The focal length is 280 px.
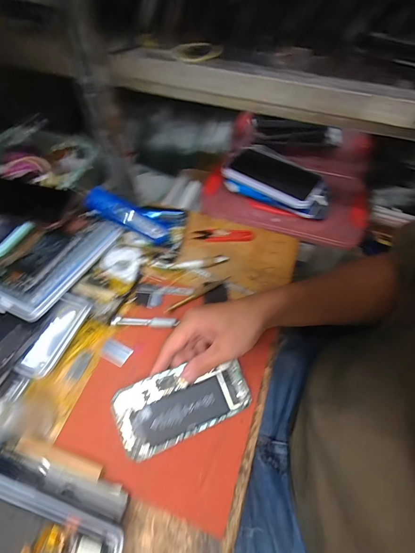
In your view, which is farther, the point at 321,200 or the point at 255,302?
the point at 321,200

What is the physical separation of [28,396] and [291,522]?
14.76 inches

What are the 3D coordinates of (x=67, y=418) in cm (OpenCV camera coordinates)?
(-16.6, 16.8, 33.6)

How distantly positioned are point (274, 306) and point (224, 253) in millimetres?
161

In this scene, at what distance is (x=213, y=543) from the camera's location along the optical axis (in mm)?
276

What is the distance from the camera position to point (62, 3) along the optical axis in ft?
0.916

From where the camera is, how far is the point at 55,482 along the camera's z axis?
0.296 m

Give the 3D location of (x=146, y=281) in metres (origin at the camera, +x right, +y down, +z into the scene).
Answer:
(-0.092, 0.007, 0.425)

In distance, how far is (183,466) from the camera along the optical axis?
307 mm

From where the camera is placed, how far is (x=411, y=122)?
0.290 metres

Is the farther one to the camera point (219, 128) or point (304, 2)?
point (219, 128)

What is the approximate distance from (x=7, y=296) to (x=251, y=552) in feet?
1.587

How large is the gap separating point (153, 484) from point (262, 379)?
0.167 meters

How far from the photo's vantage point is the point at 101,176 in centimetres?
48.7

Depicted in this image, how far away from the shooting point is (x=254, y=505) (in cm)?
42.9

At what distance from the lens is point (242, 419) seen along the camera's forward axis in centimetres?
33.7

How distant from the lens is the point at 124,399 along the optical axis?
12.62 inches

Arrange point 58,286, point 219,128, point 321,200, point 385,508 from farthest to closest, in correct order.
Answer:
point 219,128, point 321,200, point 58,286, point 385,508

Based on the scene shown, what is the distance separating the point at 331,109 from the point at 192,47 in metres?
0.171

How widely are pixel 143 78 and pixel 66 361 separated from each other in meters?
0.364

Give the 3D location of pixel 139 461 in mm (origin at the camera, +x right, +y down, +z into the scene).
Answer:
(-73, 199, 303)

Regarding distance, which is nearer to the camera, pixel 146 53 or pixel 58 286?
pixel 146 53

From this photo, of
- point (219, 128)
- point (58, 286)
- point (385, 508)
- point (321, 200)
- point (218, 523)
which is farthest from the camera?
point (219, 128)
